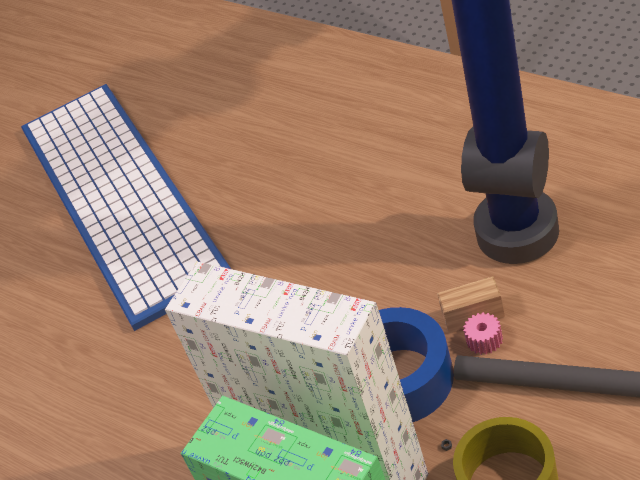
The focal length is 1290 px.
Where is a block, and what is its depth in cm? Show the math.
Pixel: (470, 302)
Edge pixels: (442, 313), (500, 295)
Span in the image = sqrt((500 - 442)**2 + (313 - 295)**2) = 61 px
Physical span ~ 6.3 cm
Distance = focal length * physical span / span in the image = 1290 * 6.3 / 61 = 133.2 cm
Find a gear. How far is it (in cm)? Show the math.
Pixel: (483, 333)
Edge pixels: (479, 314), (486, 352)
Span in the image = sqrt((486 - 479)**2 + (352 - 314)**2) = 39 px
Physical span ~ 4.0 cm
Distance = focal length * physical span / span in the image = 1290 * 4.0 / 39 = 132.3 cm
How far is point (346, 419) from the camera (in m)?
1.107
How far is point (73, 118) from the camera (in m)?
1.728
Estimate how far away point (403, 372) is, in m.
1.332
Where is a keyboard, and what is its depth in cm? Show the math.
Pixel: (121, 202)
Edge pixels: (78, 228), (169, 178)
Span in the image = sqrt((169 - 78)**2 + (228 - 178)**2) = 104 px
Physical span ~ 12.8 cm
Distance = focal length * physical span / span in the image = 1290 * 12.8 / 104 = 158.8 cm
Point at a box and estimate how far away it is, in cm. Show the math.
Pixel: (299, 360)
Edge pixels: (170, 303), (405, 401)
Span in the image = sqrt((405 - 170)**2 + (401 - 303)**2) = 255 px
Physical span ~ 22.7 cm
Distance = focal length * physical span / span in the image = 1290 * 22.7 / 255 = 114.8 cm
